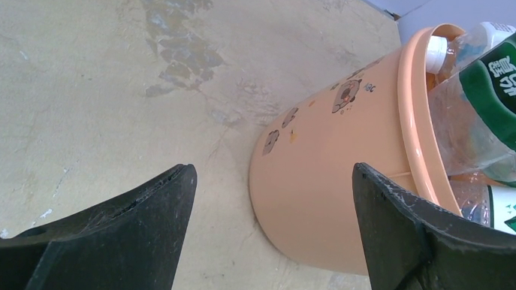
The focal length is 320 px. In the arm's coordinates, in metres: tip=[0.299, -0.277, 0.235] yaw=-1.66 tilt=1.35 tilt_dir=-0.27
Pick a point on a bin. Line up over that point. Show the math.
Bin: pixel (360, 122)
Where the gripper would land: (128, 219)
Offset right in the image ≈ 0.109 m
Offset up in the image ≈ 0.065 m
Image right, in the arm's axes = (cos(yaw), sin(yaw)) = (cos(-1.66), sin(-1.66)) = (-0.089, -0.996)
Image up, in the arm's axes = (-sin(yaw), cos(yaw)) = (0.996, -0.089)
Move = offset right · image right + offset up · image up = 0.109 · (-0.089, -0.996) + 0.065 · (0.996, -0.089) = (0.055, -0.114) m
New position = tip + move = (0.299, -0.277) + (0.055, -0.114) = (0.354, -0.391) m
Distance to move = √(0.055² + (-0.114)²) = 0.127 m
Lined up already (within 0.02 m)? 0.127 ≥ 0.02, so no
